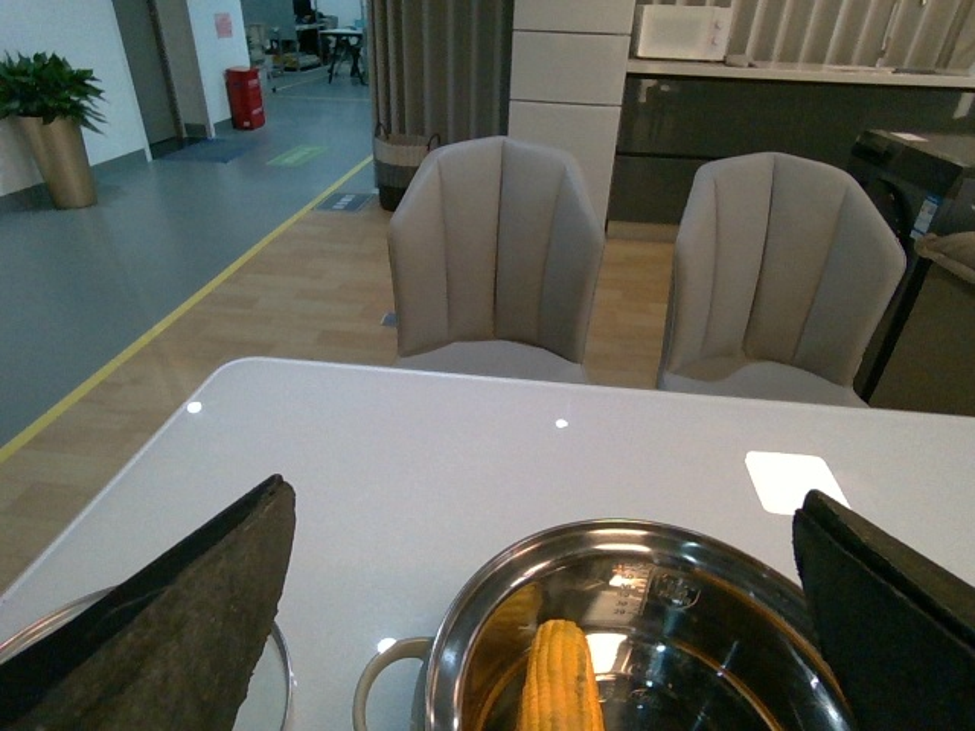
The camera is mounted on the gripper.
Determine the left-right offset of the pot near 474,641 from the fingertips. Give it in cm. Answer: Left: 1.5 cm
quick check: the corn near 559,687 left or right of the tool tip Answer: Right
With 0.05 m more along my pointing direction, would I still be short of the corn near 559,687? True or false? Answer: True
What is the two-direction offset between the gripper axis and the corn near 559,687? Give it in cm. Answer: Right: 3.3 cm and down: 25.5 cm
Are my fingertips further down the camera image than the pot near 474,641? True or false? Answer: False
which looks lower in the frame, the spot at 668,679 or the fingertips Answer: The spot at 668,679
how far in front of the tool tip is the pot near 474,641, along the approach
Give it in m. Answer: 0.136 m
